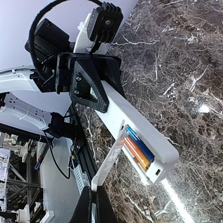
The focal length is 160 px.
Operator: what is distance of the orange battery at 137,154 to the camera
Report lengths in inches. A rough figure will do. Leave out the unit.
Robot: 5
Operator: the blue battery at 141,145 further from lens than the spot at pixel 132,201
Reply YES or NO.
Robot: NO
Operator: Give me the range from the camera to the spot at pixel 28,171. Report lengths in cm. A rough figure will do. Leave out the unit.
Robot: 307
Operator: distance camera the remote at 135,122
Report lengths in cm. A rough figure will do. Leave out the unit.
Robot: 14
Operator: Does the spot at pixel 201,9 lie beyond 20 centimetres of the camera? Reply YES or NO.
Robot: YES
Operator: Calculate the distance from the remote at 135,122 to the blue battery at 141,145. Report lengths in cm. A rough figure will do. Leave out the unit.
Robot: 2
